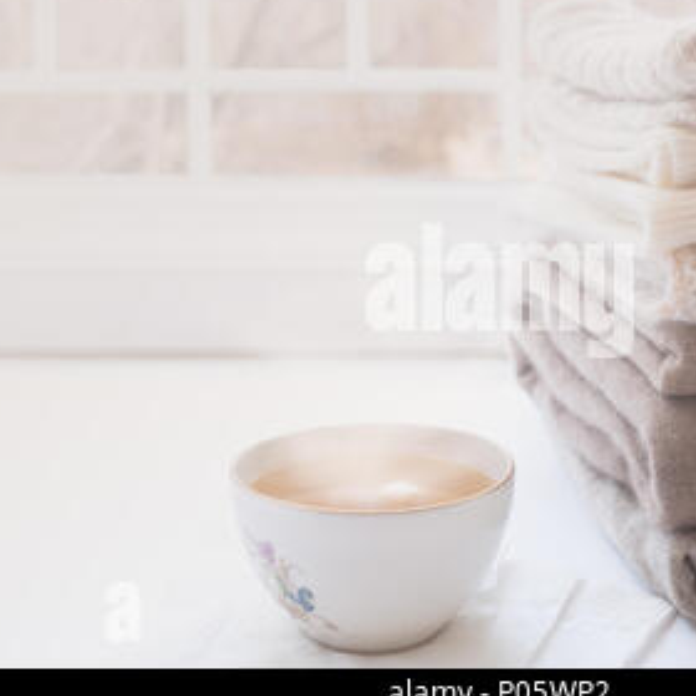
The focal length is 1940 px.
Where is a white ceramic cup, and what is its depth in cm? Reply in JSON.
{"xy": [374, 545], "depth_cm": 71.4}
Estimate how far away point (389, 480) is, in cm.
78.9
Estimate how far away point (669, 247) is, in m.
0.755
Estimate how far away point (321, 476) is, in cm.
78.4
